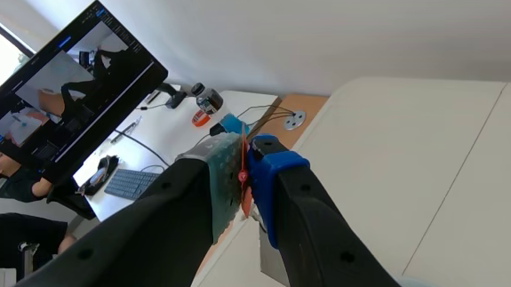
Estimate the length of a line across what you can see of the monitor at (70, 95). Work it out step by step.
Physical span ≈ 60.0 cm
Edge pixels: (9, 156), (131, 36)
Span in the image = sqrt((131 - 9)^2 + (156 - 36)^2) = 171 px
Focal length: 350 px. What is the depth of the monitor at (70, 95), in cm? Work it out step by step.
Distance from the camera = focal length * physical span / span in the image = 350 * 60.0 / 171 = 122.8 cm
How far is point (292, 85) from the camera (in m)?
1.098
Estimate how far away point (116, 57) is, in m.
1.306
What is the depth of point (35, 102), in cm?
119.7
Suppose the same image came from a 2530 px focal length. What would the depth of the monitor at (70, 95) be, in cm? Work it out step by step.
Distance from the camera = focal length * physical span / span in the image = 2530 * 60.0 / 171 = 887.7 cm
